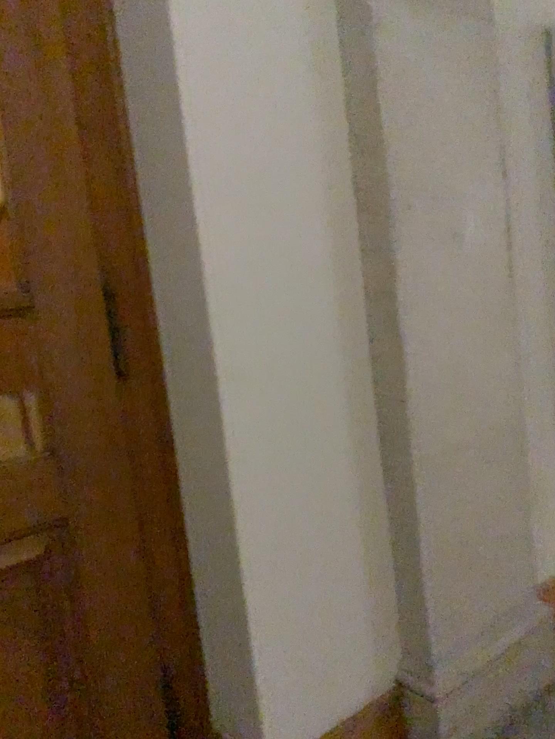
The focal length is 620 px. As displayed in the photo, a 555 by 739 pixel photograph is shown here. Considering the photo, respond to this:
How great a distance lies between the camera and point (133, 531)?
156 cm

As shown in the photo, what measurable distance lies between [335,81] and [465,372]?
88 cm

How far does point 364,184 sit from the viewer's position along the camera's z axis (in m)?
1.57

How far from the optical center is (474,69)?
1808 millimetres

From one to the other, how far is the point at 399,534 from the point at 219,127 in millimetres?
1129

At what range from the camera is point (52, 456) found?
1.41 m

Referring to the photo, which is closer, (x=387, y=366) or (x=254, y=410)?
(x=254, y=410)

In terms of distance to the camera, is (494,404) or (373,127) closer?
(373,127)

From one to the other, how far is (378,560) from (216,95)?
1.28 meters

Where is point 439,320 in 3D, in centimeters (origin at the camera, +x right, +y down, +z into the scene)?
(46, -11, 173)

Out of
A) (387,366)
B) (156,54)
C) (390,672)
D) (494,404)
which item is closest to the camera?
(156,54)

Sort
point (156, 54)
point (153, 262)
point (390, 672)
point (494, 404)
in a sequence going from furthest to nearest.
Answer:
point (494, 404)
point (390, 672)
point (153, 262)
point (156, 54)

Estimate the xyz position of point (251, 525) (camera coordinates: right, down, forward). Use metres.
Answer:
(-0.06, 0.39, 1.47)

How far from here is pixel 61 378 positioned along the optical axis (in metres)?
1.41

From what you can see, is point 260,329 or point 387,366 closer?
point 260,329

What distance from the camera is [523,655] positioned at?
77.7 inches

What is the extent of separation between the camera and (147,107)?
142cm

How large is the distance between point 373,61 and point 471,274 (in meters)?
0.66

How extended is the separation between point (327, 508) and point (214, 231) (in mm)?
770

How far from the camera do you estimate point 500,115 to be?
212 centimetres

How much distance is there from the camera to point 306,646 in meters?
1.59

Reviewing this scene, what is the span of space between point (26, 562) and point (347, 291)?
102 centimetres

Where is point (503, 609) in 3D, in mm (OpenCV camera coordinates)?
(710, 776, 1937)
